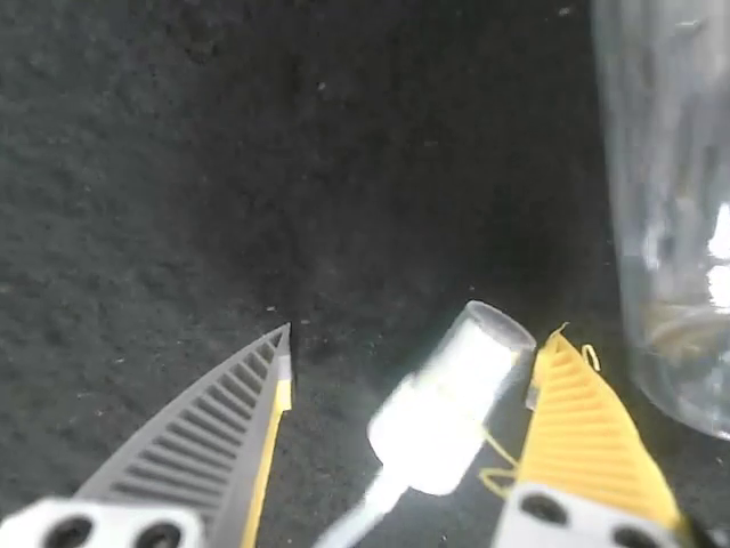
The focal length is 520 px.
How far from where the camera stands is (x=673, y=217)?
0.11 m

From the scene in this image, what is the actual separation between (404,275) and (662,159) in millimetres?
57

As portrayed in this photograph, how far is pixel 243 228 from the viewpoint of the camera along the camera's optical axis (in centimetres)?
11.5

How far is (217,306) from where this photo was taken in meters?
0.12

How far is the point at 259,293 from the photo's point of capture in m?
0.12

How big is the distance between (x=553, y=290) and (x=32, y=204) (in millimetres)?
118

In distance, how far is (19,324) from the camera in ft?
0.42

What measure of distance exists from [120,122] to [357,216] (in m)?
0.05

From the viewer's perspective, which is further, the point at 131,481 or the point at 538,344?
the point at 538,344

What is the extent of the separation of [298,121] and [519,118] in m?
0.04

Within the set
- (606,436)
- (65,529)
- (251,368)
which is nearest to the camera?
(65,529)

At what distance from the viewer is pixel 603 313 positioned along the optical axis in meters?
0.12

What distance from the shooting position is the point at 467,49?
9.9cm

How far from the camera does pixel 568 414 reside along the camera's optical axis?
0.321 ft

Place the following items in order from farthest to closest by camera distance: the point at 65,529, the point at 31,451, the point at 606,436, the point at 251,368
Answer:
the point at 31,451, the point at 251,368, the point at 606,436, the point at 65,529

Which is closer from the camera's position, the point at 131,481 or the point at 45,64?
the point at 131,481

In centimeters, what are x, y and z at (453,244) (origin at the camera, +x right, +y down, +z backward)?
(2.3, -0.5, -11.5)

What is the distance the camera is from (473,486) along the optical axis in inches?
5.64

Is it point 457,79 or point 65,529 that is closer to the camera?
point 65,529

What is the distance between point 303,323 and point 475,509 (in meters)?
0.07

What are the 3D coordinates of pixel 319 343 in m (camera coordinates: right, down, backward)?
(-0.008, 0.018, -0.126)

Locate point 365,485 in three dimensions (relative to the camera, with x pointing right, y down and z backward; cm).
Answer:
(0.4, 6.0, -14.5)
